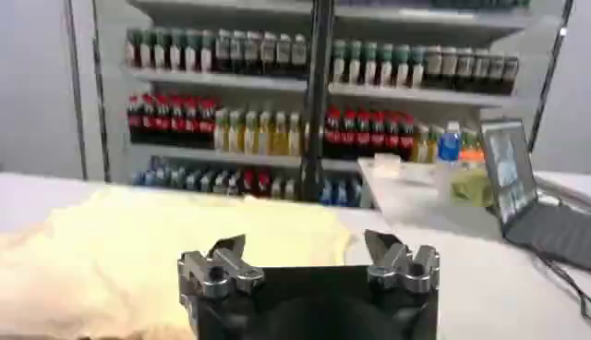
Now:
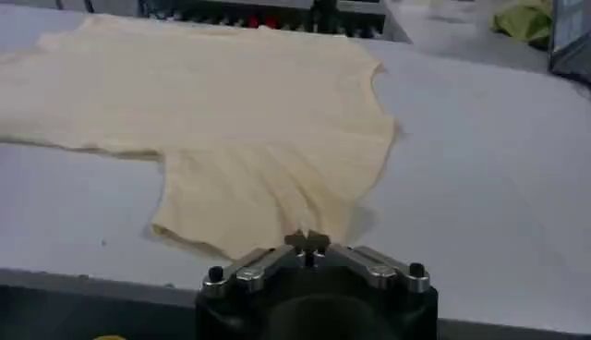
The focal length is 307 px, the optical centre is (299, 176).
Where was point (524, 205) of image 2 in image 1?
out of view
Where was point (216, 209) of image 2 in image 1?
out of view
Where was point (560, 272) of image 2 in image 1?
out of view
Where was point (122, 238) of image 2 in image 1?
out of view
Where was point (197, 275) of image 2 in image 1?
out of view
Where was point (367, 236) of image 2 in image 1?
out of view
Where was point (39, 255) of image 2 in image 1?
out of view
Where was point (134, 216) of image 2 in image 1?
out of view
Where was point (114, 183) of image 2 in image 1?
out of view
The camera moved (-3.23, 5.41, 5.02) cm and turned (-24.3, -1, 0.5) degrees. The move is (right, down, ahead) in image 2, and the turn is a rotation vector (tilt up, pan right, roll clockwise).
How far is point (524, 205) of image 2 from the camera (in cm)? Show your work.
In image 1: out of view, so can't triangulate
Depth by eye ≈ 28.2 cm
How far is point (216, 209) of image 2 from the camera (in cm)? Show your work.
In image 1: out of view, so can't triangulate
Depth by eye ≈ 25.1 cm
